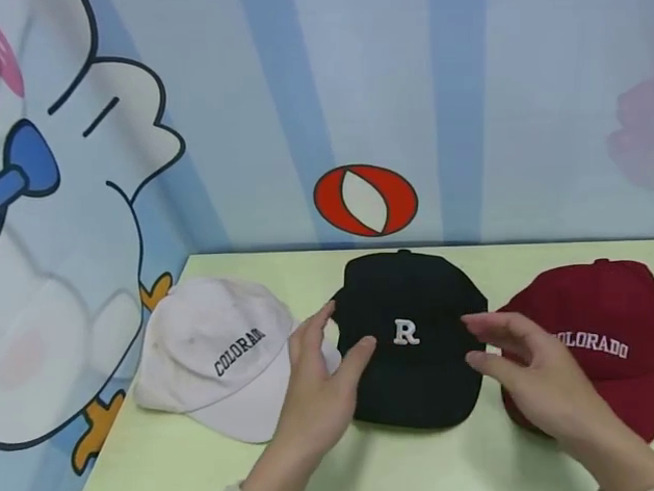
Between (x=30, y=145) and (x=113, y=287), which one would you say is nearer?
(x=30, y=145)

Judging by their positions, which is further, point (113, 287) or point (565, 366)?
point (113, 287)

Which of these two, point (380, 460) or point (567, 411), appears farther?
point (380, 460)

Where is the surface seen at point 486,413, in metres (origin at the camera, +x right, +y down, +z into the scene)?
(0.172, 0.199, 0.564)

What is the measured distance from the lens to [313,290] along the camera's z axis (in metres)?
0.749

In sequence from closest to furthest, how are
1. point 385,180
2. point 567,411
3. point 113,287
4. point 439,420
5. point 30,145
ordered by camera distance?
point 567,411 → point 30,145 → point 439,420 → point 113,287 → point 385,180

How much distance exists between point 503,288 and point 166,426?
48.3cm

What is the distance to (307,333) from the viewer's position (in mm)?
502

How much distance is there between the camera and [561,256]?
745mm

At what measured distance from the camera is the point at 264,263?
2.642 ft

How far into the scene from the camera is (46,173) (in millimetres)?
515

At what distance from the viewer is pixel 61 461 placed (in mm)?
554

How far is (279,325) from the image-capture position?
0.662 meters

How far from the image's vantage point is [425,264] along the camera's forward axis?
625mm

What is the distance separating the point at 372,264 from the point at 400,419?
19.7 centimetres

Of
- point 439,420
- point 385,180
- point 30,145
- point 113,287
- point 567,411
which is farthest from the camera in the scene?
point 385,180

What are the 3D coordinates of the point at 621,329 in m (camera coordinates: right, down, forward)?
(0.301, 0.095, 0.525)

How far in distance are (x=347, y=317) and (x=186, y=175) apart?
30.4 cm

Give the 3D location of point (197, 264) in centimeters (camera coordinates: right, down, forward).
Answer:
(-19.0, 3.1, 82.0)

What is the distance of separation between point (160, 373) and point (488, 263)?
495 millimetres

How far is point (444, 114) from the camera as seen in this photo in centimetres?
60.7

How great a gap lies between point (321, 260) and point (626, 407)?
44.7cm

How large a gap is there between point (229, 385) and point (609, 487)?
399mm
